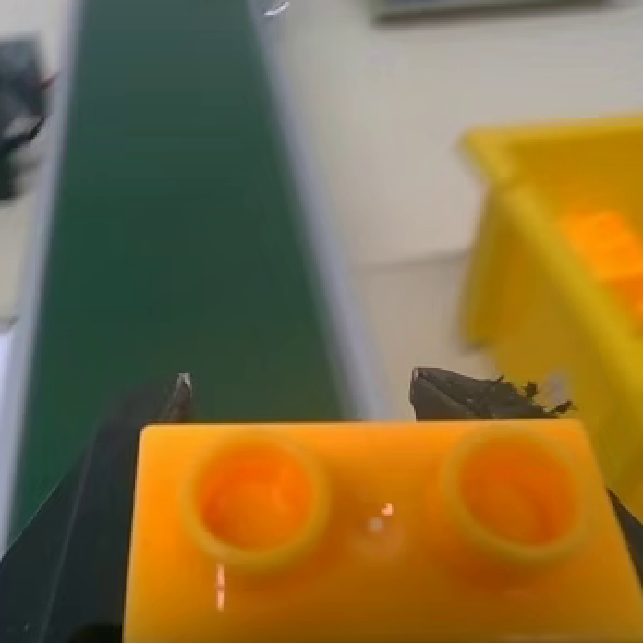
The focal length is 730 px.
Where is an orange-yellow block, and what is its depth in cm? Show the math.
Location: (327, 573)
Opposite edges: (127, 577), (631, 571)
Span in the image = √((631 - 127)² + (577 - 571)²) = 504 px
Actual span ≈ 4.1 cm
Depth = focal length × actual span / span in the image = 730 × 4.1 / 504 = 5.9 cm
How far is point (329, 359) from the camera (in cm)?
18.8
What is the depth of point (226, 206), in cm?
23.6
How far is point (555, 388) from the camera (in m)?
0.221
